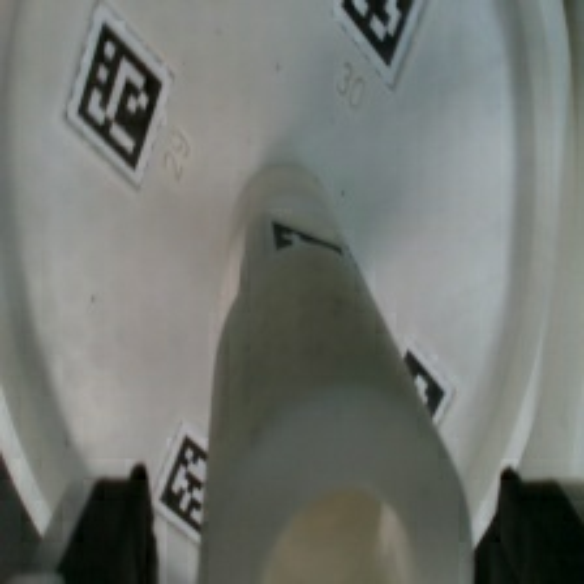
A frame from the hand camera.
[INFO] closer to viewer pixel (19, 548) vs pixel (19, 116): pixel (19, 116)
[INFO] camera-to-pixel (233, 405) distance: 7 centimetres
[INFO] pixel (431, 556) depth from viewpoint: 6 centimetres
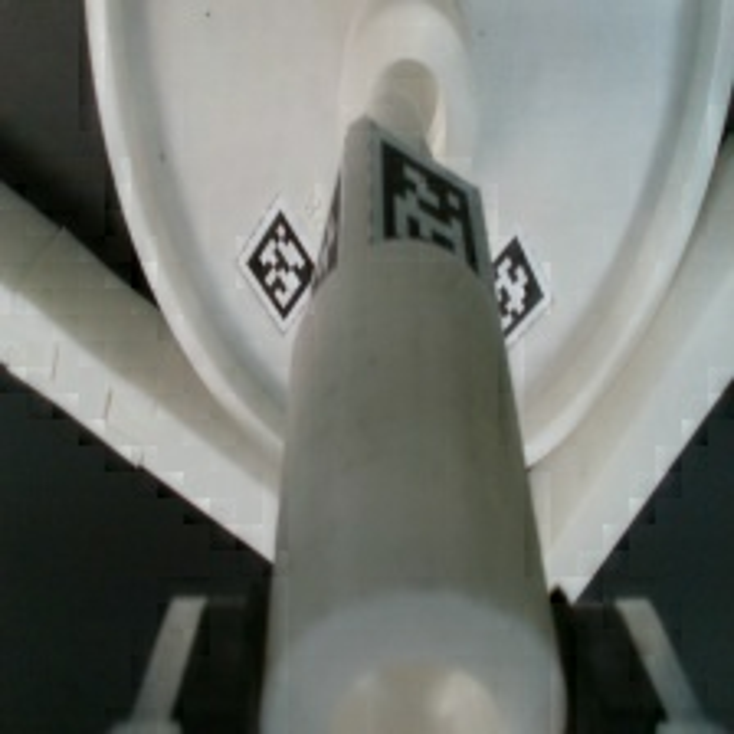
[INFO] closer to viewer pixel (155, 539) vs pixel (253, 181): pixel (253, 181)
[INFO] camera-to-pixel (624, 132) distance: 18 centimetres
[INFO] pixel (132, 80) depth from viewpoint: 18 centimetres
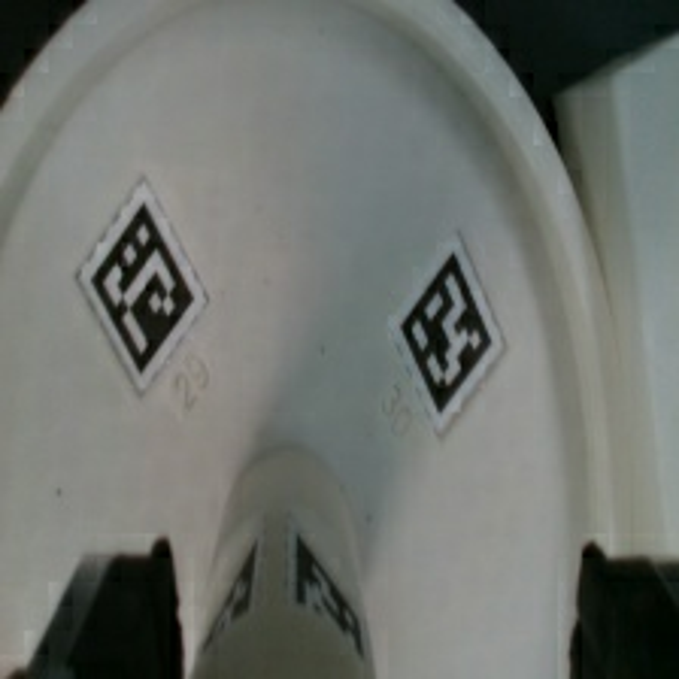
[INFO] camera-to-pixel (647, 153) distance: 13 centimetres
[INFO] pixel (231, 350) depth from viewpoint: 14 centimetres
